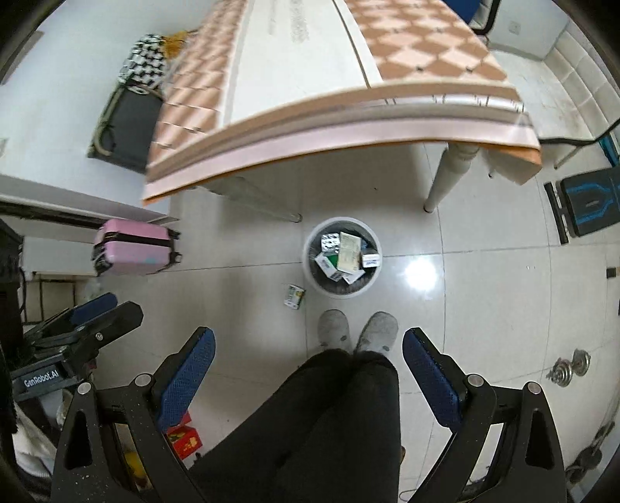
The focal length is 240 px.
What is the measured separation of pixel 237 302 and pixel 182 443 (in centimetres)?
108.1

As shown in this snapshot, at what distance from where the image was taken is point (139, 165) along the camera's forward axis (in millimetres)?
909

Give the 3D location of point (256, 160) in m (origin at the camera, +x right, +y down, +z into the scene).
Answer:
(-0.073, -0.143, 0.311)

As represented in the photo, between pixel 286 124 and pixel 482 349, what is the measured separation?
1.051 metres

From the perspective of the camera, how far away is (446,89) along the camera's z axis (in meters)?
0.210

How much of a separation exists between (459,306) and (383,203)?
52.5 cm

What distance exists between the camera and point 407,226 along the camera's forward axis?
0.893m

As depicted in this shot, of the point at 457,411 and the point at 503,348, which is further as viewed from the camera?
the point at 503,348

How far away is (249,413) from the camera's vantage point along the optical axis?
108.0 centimetres

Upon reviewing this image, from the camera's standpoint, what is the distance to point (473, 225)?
0.801m

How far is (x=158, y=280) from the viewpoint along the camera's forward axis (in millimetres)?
1335

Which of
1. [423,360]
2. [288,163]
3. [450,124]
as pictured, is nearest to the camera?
[423,360]

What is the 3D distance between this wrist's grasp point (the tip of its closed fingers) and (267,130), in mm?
280

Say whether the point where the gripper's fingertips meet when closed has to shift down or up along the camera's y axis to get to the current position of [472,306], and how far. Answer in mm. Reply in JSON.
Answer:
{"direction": "down", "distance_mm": 145}

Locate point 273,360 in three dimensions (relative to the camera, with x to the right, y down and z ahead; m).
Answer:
(-0.162, 0.462, 1.046)

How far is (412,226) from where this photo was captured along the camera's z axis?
886 mm

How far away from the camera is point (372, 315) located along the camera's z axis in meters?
0.921

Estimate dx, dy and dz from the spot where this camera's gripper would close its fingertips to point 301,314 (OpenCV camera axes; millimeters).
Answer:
(-32, 190, 886)

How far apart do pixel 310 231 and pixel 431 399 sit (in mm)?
965

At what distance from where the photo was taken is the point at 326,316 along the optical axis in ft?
3.125

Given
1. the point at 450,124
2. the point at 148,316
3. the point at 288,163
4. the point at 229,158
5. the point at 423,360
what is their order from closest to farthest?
the point at 423,360
the point at 450,124
the point at 229,158
the point at 288,163
the point at 148,316

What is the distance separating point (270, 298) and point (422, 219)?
2.422 feet

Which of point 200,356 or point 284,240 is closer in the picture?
point 200,356

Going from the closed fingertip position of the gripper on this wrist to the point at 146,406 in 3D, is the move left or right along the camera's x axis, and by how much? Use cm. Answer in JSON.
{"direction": "left", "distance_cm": 5.5}

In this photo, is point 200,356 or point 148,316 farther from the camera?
point 148,316

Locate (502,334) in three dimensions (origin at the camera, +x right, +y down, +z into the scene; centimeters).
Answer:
(82.4, 30.9, 72.8)

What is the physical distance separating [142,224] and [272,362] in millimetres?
972
